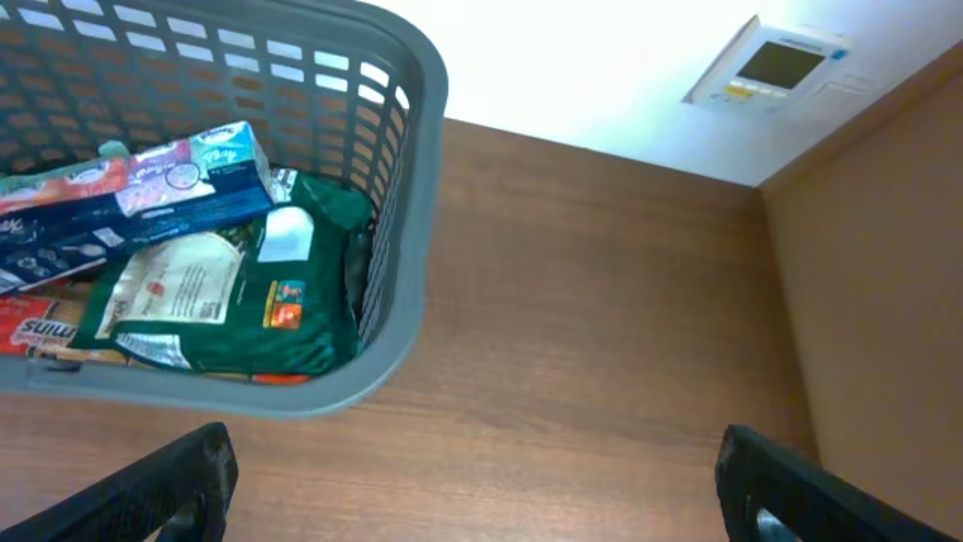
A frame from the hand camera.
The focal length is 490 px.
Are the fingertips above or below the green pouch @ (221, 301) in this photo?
The fingertips appear below the green pouch @ (221, 301) in the photo.
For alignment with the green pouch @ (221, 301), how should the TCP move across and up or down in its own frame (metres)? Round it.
It's 0.21 metres to the left and 0.12 metres down in the gripper's frame.
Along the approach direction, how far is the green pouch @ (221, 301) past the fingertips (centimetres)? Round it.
About 28 centimetres, forward only.
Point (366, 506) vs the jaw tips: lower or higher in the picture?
Point (366, 506) is lower in the picture.
